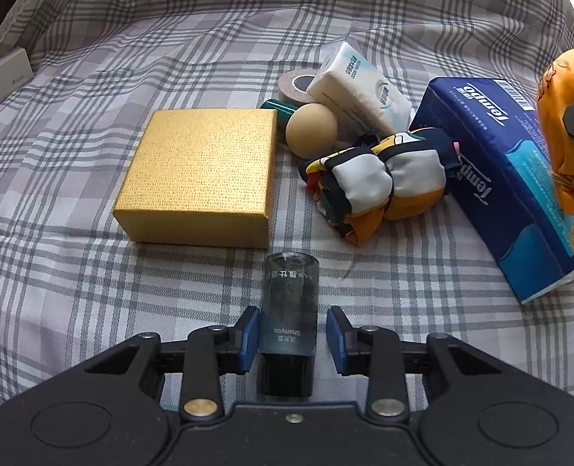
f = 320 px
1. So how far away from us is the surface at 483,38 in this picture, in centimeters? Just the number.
32
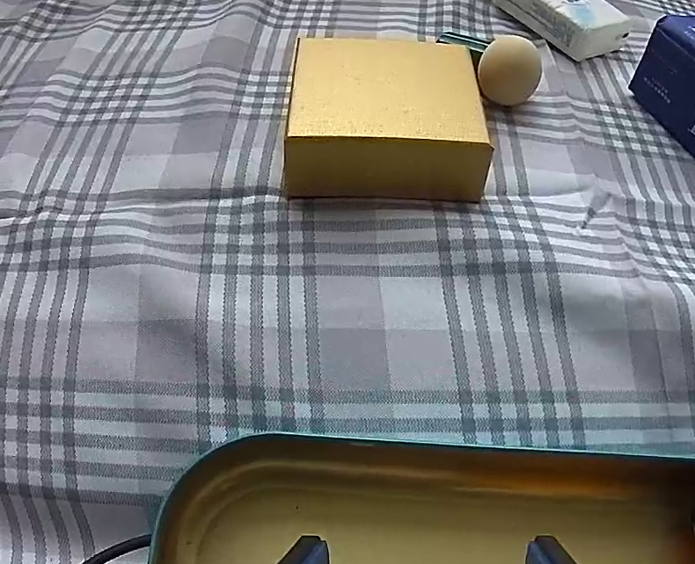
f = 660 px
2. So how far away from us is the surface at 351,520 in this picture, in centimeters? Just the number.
21
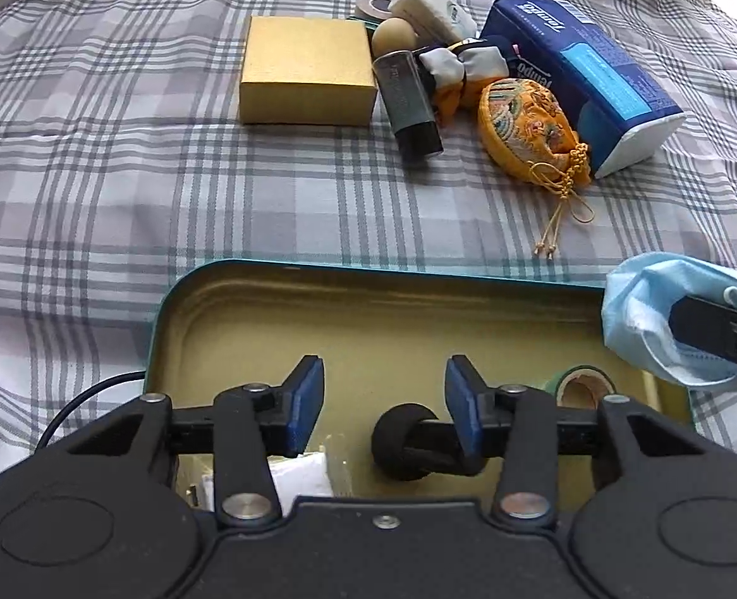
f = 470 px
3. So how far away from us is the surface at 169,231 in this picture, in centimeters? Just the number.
25
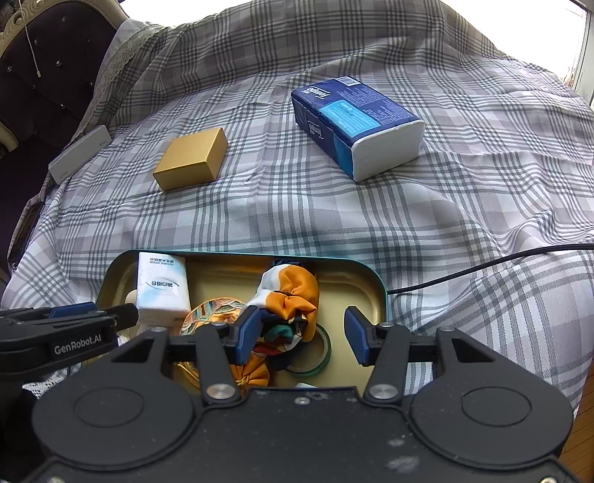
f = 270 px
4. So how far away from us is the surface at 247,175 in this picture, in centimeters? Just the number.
33
